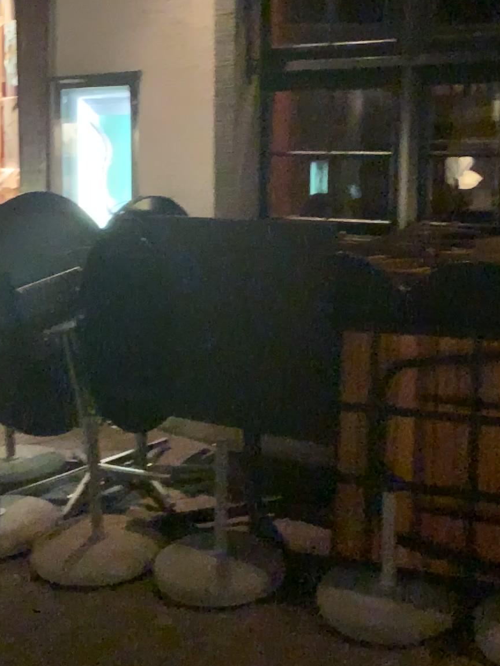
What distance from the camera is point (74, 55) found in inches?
190

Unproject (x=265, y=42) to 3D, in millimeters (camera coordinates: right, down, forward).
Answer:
(70, -1380, 4307)

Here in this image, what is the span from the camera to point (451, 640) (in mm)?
2758

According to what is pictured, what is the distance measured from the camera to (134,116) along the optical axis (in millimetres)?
4575

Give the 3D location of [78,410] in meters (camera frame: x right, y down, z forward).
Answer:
(-0.69, 0.31, 3.77)

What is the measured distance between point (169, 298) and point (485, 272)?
3.98 feet

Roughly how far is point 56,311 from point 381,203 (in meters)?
1.53

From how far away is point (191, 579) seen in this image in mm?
3020

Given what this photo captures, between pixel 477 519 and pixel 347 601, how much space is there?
48 centimetres

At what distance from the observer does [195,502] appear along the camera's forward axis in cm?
368

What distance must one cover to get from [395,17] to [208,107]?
0.94 meters

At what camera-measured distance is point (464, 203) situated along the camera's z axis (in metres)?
4.02

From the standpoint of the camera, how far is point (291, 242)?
3234mm

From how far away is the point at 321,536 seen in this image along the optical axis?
3372mm

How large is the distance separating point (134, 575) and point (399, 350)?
117 cm

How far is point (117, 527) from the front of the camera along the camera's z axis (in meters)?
3.41

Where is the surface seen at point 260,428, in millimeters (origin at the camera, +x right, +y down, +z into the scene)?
(41, 352, 3473)
